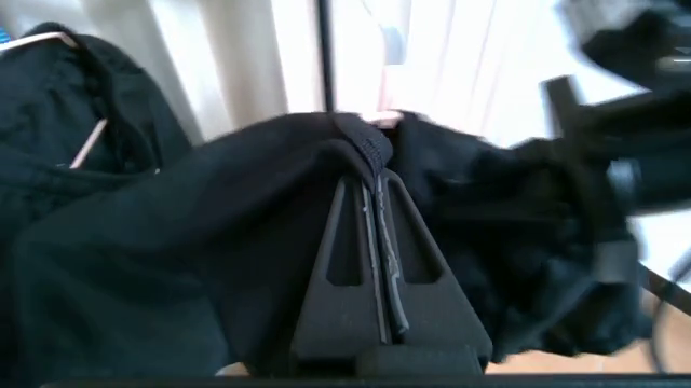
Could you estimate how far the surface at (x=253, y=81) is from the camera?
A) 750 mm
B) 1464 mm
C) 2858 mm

A

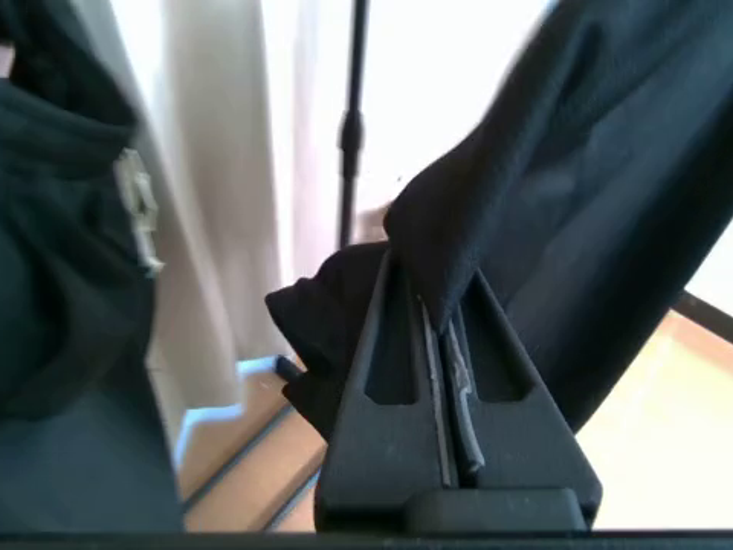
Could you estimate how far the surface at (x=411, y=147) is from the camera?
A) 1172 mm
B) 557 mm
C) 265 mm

A

